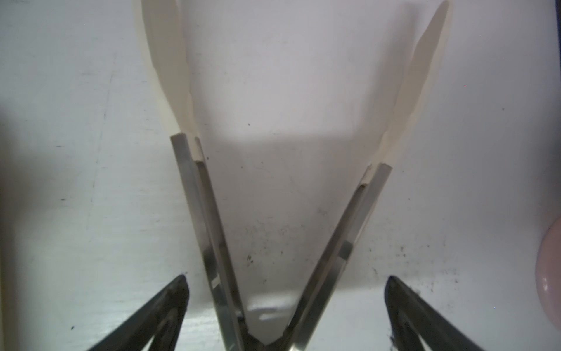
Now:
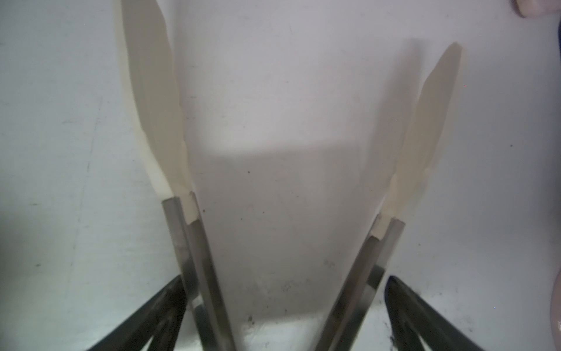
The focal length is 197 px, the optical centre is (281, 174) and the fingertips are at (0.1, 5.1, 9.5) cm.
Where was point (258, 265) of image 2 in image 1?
[257, 210]
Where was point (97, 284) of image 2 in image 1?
[113, 219]
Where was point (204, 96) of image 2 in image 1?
[208, 53]
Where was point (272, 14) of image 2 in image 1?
out of view
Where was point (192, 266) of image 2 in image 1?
[197, 197]
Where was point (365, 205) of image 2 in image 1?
[358, 159]
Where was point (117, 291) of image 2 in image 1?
[130, 226]
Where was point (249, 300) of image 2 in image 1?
[249, 241]
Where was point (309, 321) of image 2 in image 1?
[303, 263]
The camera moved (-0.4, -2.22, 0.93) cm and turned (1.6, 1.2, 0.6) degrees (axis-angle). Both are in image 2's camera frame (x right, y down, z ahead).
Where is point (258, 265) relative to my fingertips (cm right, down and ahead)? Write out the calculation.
Match in image 1: (257, 210)
Lens distortion: small
Without the rotation = (257, 210) rotated by (-1.6, -1.2, -0.6) degrees = (253, 216)
Parallax in y = 216 - 265 = -49 px
Pixels from centre = 216 - 174 = 42 px
Depth = (focal length * move down - pixels from centre * move ahead) / parallax = (197 * (-2.22) - 42 * 0.93) / (-49) = (-437.34 - 39.06) / (-49) = -476.4 / (-49) = 9.7 cm
Right of the camera ≈ -1.1 cm
Down from the camera ≈ 4.2 cm
Offset = (right, down, depth) - fingertips = (-1.1, 4.2, 9.7) - (0.1, 5.1, 9.5) = (-1.2, -0.9, 0.2) cm
Between the fingers? maybe
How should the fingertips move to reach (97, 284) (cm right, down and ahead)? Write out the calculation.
Match in image 1: (113, 219)
Lens distortion: small, but non-square pixels can throw off triangulation
Depth ≈ 9.1 cm
Right of the camera ≈ -8.6 cm
Down from the camera ≈ 4.8 cm
Offset = (right, down, depth) - fingertips = (-8.6, 4.8, 9.1) - (0.1, 5.1, 9.5) = (-8.7, -0.3, -0.4) cm
Between the fingers? no
